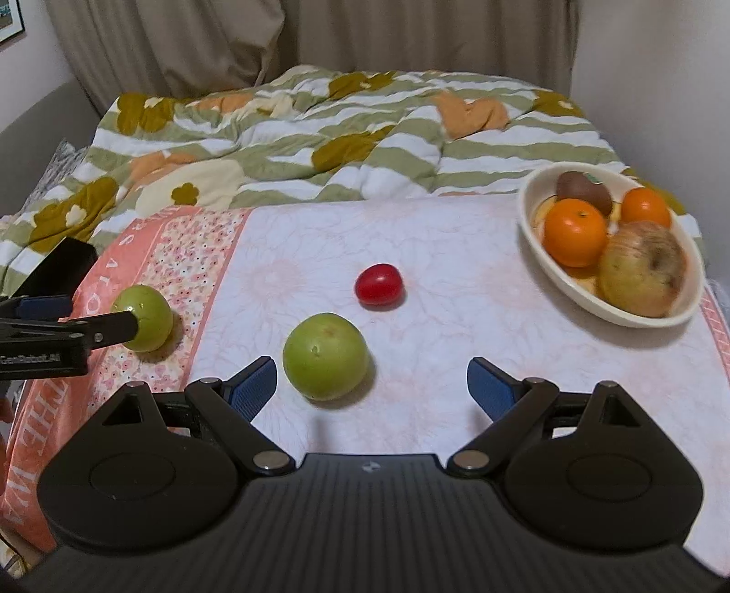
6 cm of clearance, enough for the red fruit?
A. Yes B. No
A.
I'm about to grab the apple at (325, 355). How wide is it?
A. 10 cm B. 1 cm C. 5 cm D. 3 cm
C.
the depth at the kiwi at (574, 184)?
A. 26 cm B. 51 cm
A.
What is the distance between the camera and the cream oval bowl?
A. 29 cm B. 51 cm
A.
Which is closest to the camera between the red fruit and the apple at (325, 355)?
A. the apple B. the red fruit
A.
